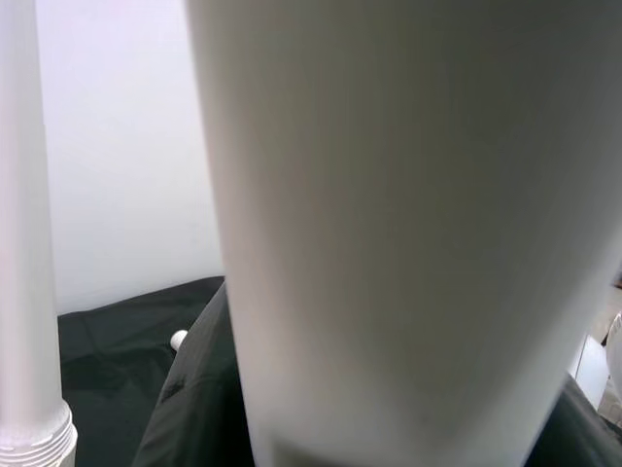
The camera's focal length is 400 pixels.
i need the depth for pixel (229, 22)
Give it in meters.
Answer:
0.070 m
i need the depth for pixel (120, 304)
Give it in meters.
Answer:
0.559 m
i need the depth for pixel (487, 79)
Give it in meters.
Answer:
0.042 m
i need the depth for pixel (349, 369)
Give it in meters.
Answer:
0.055 m
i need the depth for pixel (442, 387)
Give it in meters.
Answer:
0.056 m
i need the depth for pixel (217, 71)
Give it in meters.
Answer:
0.069 m
